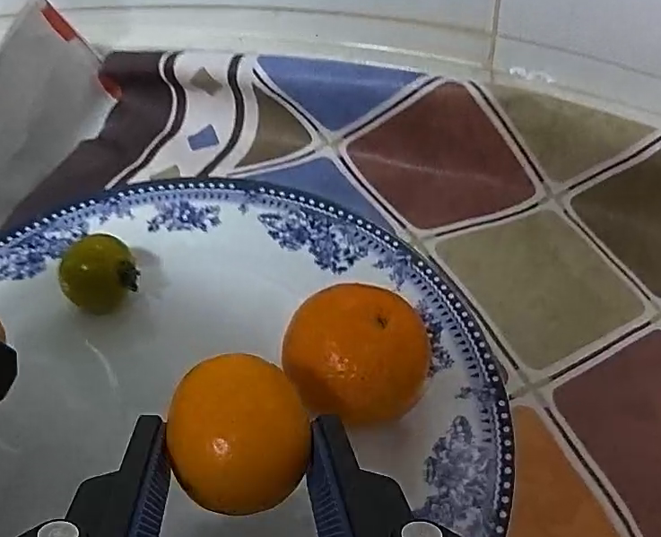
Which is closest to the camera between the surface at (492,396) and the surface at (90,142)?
the surface at (492,396)

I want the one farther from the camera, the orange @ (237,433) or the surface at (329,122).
the surface at (329,122)

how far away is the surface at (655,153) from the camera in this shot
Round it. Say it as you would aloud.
twenty-one centimetres

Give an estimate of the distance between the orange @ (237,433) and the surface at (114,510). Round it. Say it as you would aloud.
three centimetres

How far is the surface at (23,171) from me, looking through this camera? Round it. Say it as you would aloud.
twenty-four centimetres

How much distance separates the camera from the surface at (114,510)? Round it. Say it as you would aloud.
eight centimetres

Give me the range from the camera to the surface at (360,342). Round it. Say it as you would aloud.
fifteen centimetres

